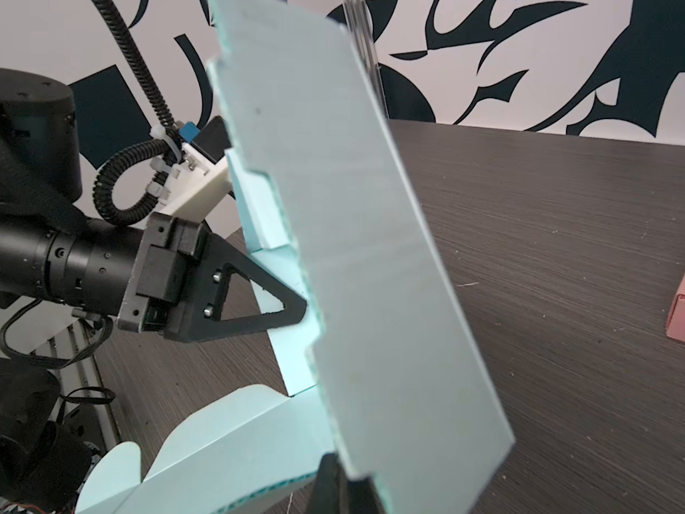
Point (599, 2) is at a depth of fifty centimetres.
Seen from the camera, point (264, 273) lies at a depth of twenty-five centimetres.
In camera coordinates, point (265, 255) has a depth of twenty-five centimetres.
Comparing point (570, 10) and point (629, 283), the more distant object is point (570, 10).
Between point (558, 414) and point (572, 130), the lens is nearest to point (558, 414).
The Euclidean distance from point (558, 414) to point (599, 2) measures fifty-one centimetres.
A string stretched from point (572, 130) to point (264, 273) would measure fifty-nine centimetres.
